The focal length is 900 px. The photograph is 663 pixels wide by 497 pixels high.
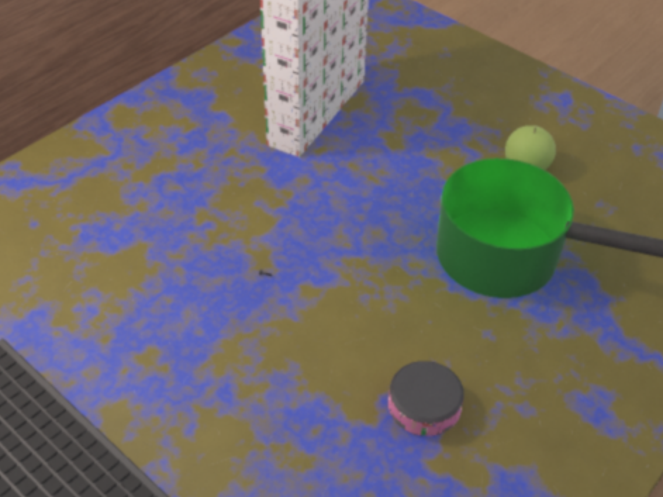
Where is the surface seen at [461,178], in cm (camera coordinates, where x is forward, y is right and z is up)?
(119.8, 17.4, 9.5)

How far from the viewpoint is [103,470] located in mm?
961

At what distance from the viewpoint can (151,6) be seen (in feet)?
5.640

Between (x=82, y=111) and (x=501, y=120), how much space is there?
80.4cm

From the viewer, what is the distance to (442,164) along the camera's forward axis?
1335 mm

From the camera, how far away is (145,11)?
1.715 m

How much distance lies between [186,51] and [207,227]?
2.410ft

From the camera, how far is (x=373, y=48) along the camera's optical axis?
60.50 inches

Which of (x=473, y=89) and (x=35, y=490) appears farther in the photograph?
(x=473, y=89)

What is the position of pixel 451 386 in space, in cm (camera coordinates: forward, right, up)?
(101.9, 13.7, -15.7)

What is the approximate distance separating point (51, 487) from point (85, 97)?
94.4cm

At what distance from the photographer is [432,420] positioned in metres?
0.990

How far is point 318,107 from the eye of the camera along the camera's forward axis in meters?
1.338

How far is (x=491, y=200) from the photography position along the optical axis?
4.109 ft

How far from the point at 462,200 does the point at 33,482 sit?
0.648m

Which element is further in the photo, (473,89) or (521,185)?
(473,89)
